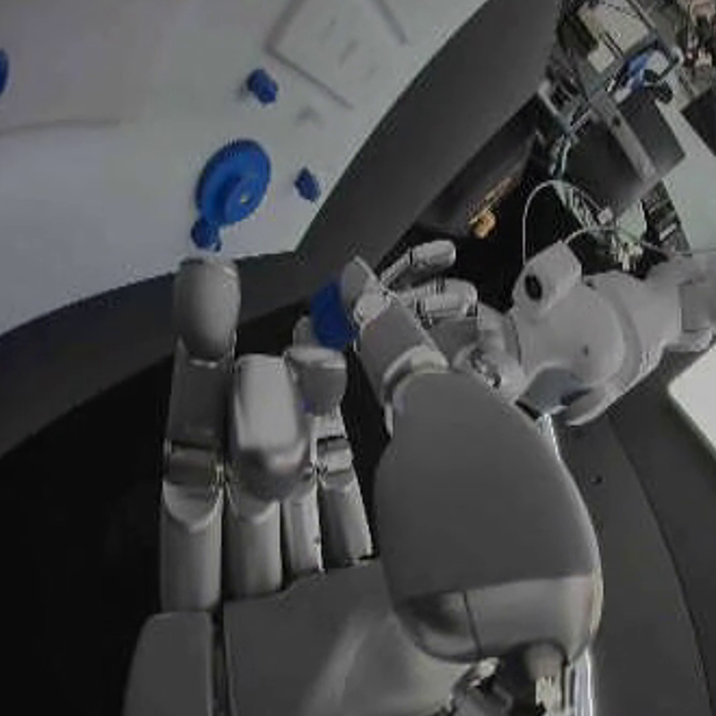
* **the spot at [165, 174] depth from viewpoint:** 15.1 cm
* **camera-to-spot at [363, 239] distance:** 55.6 cm
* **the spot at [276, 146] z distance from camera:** 20.9 cm
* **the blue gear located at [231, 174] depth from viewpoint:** 18.2 cm
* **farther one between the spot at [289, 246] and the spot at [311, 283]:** the spot at [311, 283]
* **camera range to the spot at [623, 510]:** 135.2 cm
